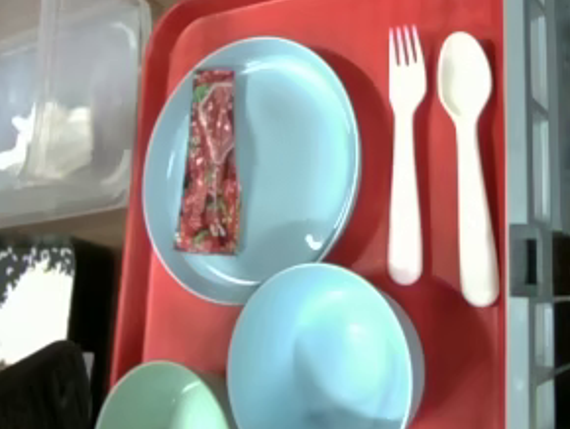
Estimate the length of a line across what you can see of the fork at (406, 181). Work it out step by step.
Actual size ~ 16.0 cm
Endpoints: (405, 284), (408, 26)
Apparent size = sqrt((408 - 405)**2 + (284 - 26)**2) = 258 px
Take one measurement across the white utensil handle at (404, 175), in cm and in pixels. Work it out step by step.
Actual size ~ 10.2 cm
Endpoints: (404, 115), (404, 284)
Apparent size = 284 - 115 = 169 px
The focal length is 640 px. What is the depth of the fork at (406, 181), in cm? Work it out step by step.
Depth = focal length * actual size / apparent size = 640 * 16.0 / 258 = 39.7 cm
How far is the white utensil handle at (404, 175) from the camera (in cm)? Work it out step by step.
Depth = focal length * actual size / apparent size = 640 * 10.2 / 169 = 38.6 cm
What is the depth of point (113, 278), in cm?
49.8
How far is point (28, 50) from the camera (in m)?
0.612
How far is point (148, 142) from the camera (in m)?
0.500
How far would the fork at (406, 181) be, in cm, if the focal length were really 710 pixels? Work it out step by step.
Depth = focal length * actual size / apparent size = 710 * 16.0 / 258 = 44.0 cm
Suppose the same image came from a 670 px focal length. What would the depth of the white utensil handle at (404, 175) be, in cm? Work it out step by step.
Depth = focal length * actual size / apparent size = 670 * 10.2 / 169 = 40.4 cm
